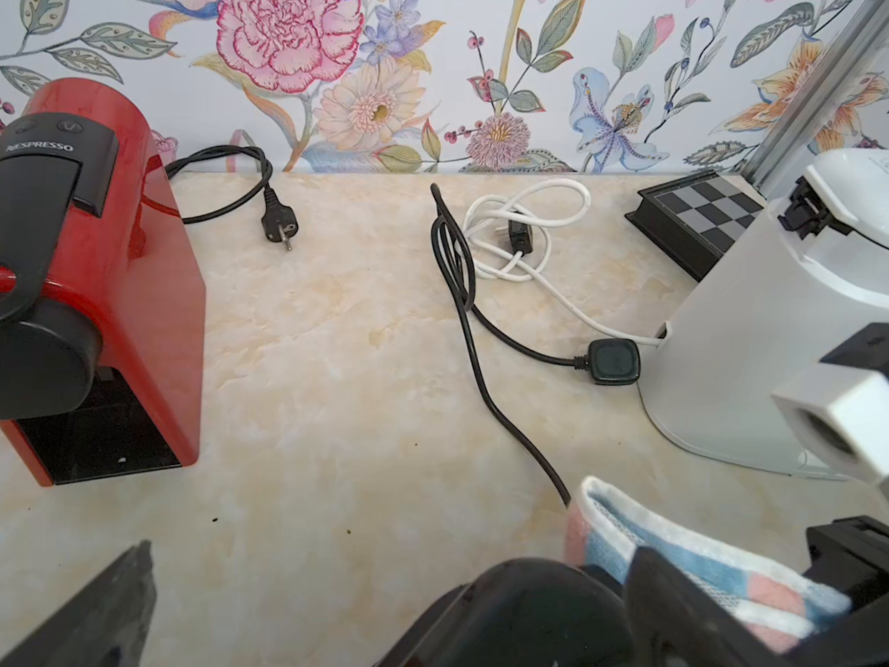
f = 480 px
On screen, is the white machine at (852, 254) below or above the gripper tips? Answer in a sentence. In the photo, the white machine at (852, 254) is above the gripper tips.
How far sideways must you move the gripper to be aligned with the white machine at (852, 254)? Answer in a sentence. The lateral shift required before the jaws line up with the white machine at (852, 254) is 282mm to the right.
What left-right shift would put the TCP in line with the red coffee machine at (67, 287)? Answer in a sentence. I need to move sideways to line up with the red coffee machine at (67, 287), and the move is 152mm to the left.
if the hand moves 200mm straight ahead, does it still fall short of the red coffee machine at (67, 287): nope
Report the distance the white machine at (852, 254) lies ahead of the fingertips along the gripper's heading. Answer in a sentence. Ignoring sideways offset, the white machine at (852, 254) is ahead of the fingertips along the gripper's pointing direction by 212mm.
